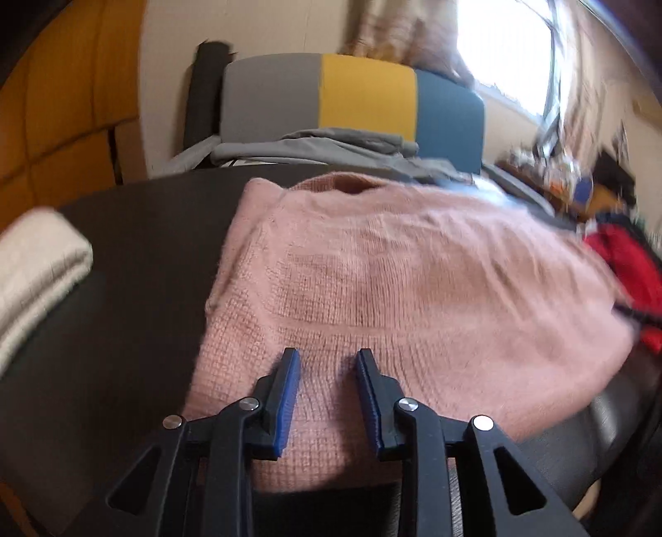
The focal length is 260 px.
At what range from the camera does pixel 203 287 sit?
17.8cm

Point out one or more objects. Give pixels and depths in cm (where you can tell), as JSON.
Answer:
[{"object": "pink knitted sweater", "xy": [413, 289], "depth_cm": 14.6}, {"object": "folded cream cloth", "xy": [32, 269]}, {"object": "dark table", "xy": [137, 289], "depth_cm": 16.9}]

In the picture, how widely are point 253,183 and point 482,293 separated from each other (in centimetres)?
20.9

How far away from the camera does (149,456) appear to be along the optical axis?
0.047 metres

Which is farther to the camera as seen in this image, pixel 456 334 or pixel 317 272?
pixel 317 272

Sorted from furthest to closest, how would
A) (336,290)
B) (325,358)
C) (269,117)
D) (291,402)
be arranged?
(269,117), (336,290), (325,358), (291,402)

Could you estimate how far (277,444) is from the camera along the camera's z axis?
64 millimetres

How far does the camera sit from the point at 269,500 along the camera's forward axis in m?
0.081

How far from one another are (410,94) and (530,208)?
25.57 inches

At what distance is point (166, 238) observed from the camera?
0.224 metres

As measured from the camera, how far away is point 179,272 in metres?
0.188

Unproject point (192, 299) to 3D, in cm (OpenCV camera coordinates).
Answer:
(-9.8, 0.9, 16.8)

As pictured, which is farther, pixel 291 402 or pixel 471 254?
pixel 471 254

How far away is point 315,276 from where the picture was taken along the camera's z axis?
15.1 centimetres

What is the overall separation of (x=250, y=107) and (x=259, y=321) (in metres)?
0.945

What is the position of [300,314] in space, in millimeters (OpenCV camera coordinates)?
(-14, 14, 133)

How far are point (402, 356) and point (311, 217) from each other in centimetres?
12.9

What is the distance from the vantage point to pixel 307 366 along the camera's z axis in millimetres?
114
